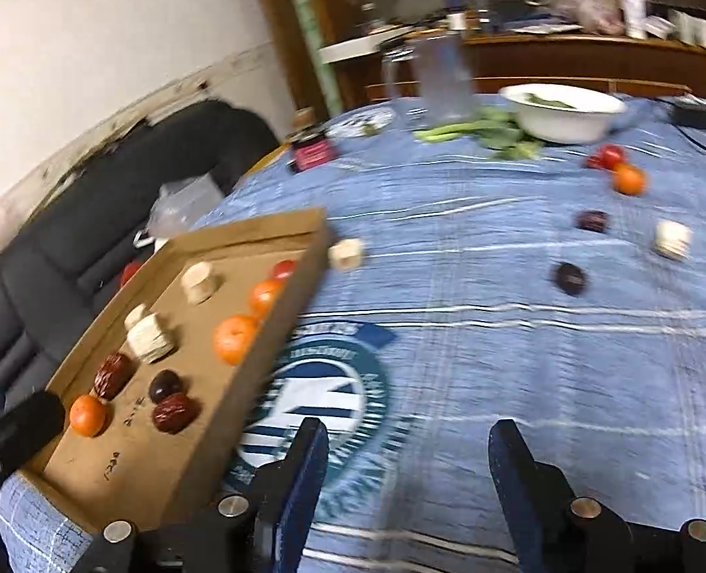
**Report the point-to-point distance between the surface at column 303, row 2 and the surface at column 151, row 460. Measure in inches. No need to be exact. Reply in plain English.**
About 65 inches, straight-line.

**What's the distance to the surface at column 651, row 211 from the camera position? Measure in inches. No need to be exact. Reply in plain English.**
Maybe 11 inches.

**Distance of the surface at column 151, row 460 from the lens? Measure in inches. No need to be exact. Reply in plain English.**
9 inches, roughly.

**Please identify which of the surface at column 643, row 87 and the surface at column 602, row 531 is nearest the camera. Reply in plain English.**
I'd say the surface at column 602, row 531.

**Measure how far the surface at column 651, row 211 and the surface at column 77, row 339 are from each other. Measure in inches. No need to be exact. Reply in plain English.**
Looks like 48 inches.

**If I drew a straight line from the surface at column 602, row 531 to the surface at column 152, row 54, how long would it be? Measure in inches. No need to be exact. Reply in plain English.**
Estimated: 67 inches.

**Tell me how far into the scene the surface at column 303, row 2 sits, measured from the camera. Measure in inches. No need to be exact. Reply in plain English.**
Maybe 52 inches.

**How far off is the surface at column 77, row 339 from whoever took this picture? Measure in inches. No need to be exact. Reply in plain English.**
Somewhere near 37 inches.

